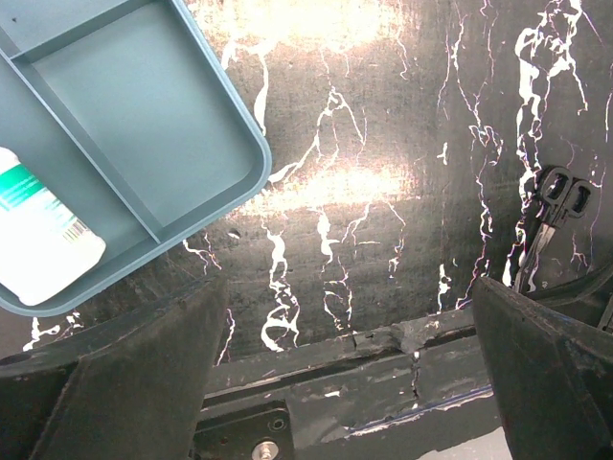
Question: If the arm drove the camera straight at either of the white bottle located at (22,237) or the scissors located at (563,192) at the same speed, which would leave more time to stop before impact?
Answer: the scissors

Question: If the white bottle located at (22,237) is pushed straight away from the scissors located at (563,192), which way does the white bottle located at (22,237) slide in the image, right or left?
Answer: left

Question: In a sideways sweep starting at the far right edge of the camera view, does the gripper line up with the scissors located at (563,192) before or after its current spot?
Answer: before

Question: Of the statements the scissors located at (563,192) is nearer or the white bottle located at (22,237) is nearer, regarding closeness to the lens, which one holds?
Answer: the white bottle is nearer

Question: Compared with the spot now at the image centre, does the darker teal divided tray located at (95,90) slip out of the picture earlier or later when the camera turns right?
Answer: earlier

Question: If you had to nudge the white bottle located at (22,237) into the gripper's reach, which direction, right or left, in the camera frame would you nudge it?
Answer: right

